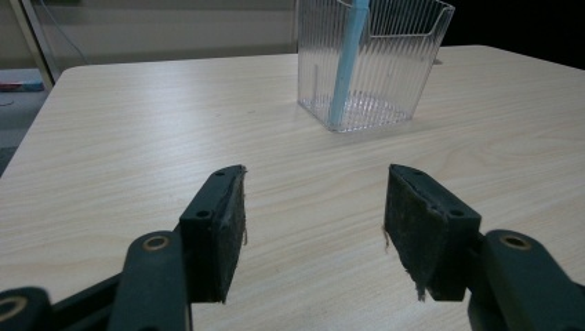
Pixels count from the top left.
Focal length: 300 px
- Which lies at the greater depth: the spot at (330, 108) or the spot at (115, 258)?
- The spot at (330, 108)
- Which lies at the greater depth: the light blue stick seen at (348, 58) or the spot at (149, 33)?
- The spot at (149, 33)
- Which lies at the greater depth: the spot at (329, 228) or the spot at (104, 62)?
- The spot at (104, 62)
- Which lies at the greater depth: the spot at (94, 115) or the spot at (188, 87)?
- The spot at (188, 87)
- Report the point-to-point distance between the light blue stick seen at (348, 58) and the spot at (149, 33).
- 141.3 cm
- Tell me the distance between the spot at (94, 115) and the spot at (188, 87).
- 10.3 cm
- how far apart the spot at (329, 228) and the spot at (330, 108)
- 12.4 cm
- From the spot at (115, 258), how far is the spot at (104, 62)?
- 150.9 cm
